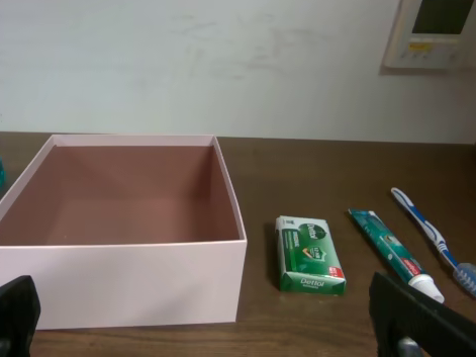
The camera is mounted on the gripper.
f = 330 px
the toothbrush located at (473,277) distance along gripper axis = 0.173 m
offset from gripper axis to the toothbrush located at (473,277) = right by 0.267 m; down by 0.149 m
